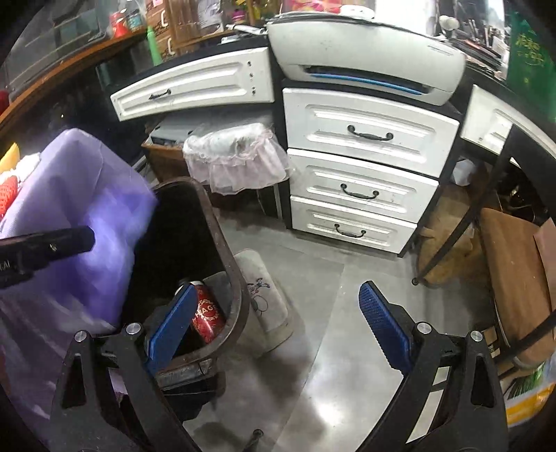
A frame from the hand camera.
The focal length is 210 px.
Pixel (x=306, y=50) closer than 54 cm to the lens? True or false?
True.
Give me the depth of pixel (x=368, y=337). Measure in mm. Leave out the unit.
596
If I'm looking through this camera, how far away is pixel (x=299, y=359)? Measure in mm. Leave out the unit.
582
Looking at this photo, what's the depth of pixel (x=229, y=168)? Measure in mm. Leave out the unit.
640
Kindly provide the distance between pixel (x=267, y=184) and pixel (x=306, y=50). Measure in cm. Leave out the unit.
40.3
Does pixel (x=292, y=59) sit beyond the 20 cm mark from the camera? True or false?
True.
